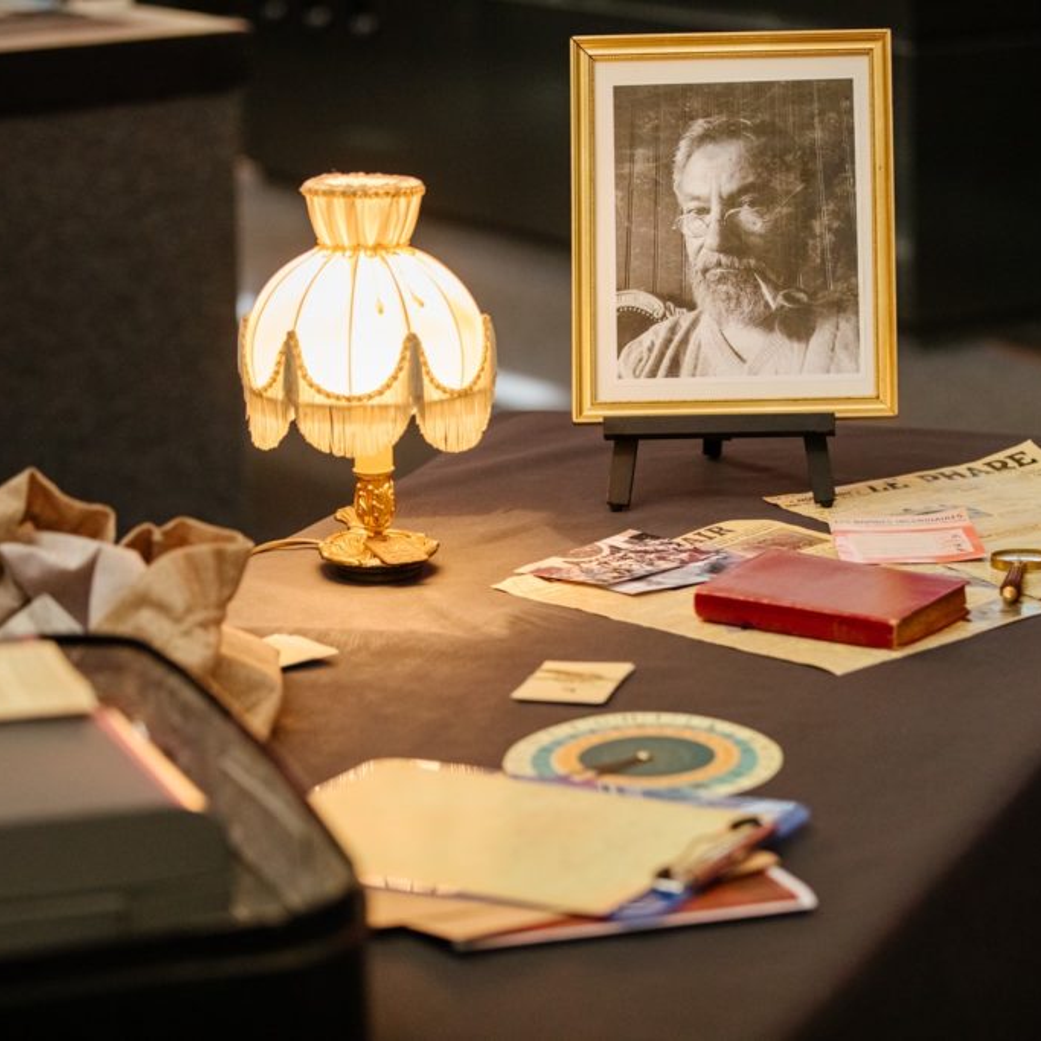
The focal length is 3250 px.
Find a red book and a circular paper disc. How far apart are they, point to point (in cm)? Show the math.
Red book: pixel (829, 599), depth ≈ 214.4 cm
Circular paper disc: pixel (650, 753), depth ≈ 195.2 cm
Gap across the image ≈ 15.3 cm
Depth gap = 214.4 - 195.2 = 19.2 cm
Total distance = √(gap across the image² + depth gap²) = √(15.3² + 19.2²) = 24.6 cm
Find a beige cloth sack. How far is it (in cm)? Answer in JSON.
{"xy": [140, 608], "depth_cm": 193.4}
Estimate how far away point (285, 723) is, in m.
2.020
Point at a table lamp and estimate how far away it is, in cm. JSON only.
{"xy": [366, 358], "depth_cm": 225.8}
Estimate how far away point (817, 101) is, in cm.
244.9
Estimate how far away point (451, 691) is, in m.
2.066
